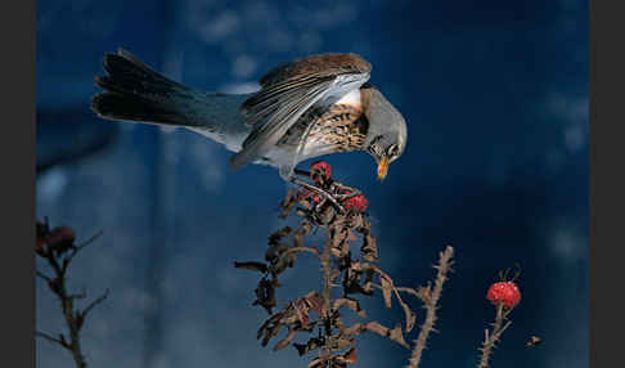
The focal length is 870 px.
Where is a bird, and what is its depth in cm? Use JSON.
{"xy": [265, 113], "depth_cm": 57.7}
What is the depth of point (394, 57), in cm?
76.1
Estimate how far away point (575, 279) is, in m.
0.692
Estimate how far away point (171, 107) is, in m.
0.618
